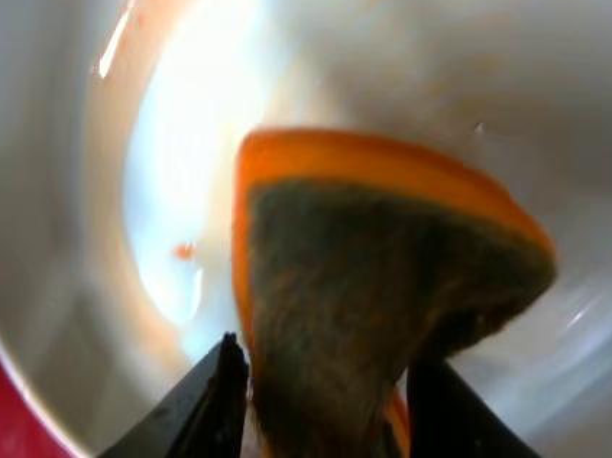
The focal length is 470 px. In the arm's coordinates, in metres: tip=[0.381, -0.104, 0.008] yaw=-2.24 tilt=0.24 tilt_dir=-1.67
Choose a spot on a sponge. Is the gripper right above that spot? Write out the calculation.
Sponge: at (366, 270)
Spot straight below the gripper: (321, 365)
Error right in the image ~ 0.009 m
Error up in the image ~ 0.019 m
Image right, in the arm's axes = (cos(yaw), sin(yaw)) = (cos(-2.24), sin(-2.24)) = (-0.620, -0.784)
Image up, in the arm's axes = (-sin(yaw), cos(yaw)) = (0.784, -0.620)
Move = error right * image right + error up * image up = 0.009 * (-0.620, -0.784) + 0.019 * (0.784, -0.620) = (0.009, -0.019) m
New position = tip + move = (0.381, -0.104) + (0.009, -0.019) = (0.390, -0.123) m
Length of the move = sqrt(0.009**2 + (-0.019)**2) = 0.021 m
Lined up (within 0.02 m)? 0.021 >= 0.02, so no
